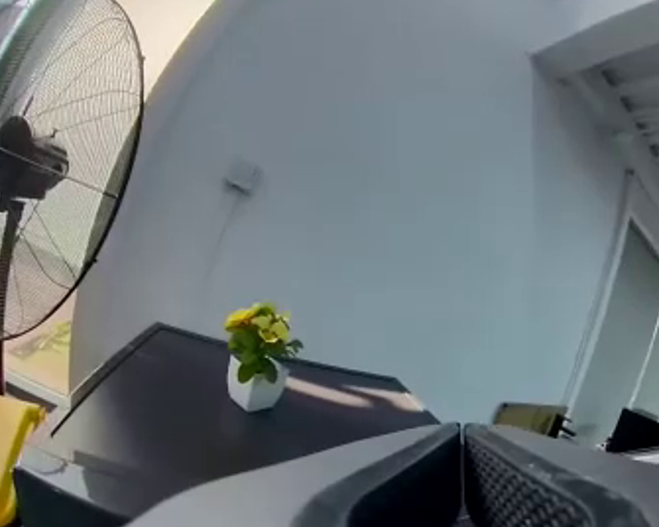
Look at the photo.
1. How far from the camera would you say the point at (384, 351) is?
42.0 inches.
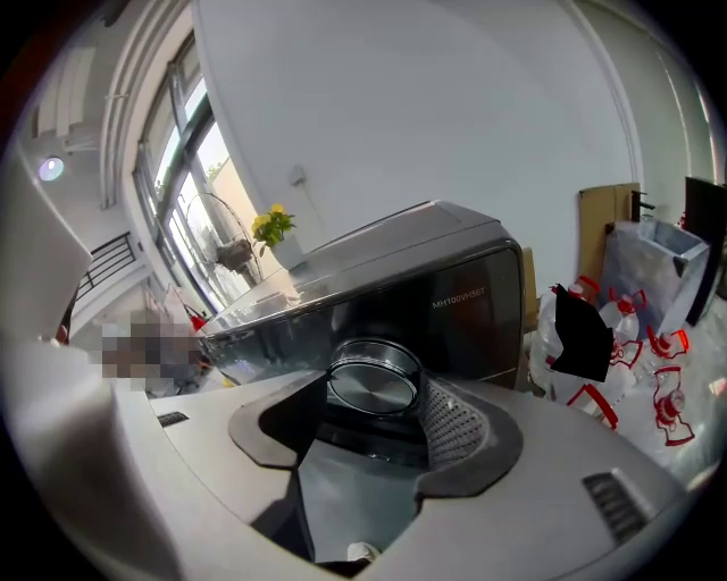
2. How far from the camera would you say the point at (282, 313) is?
5.0 inches.
